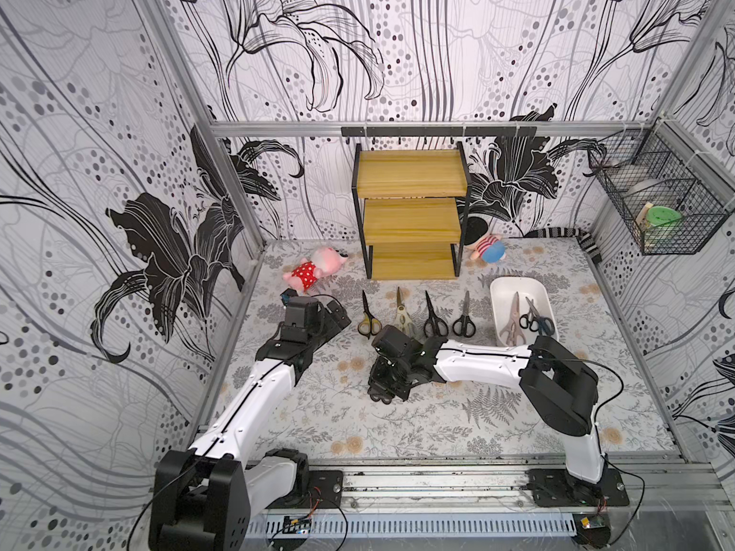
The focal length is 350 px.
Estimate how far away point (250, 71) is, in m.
0.839
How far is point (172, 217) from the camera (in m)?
0.819
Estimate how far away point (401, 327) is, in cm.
100.4
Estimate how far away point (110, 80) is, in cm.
64.2
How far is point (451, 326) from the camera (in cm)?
101.4
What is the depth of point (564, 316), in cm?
103.6
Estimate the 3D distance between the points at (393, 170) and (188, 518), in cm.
79.4
